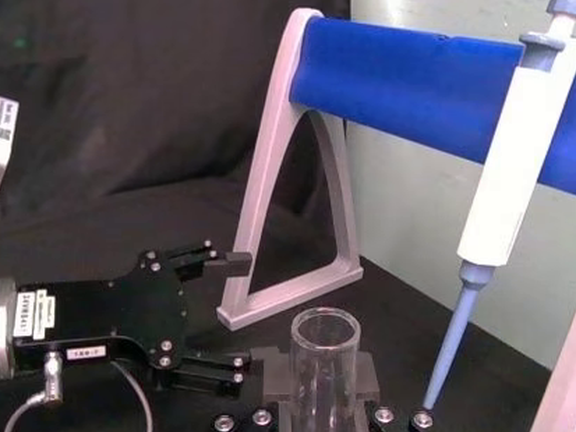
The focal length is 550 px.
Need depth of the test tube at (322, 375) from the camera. Around 13.7 cm
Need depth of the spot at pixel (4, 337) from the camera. Around 29.0 cm
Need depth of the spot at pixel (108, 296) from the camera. Around 32.9 cm
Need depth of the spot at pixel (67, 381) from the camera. Around 43.1 cm
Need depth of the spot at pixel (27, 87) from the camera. Around 64.0 cm
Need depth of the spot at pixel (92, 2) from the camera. Around 64.1 cm
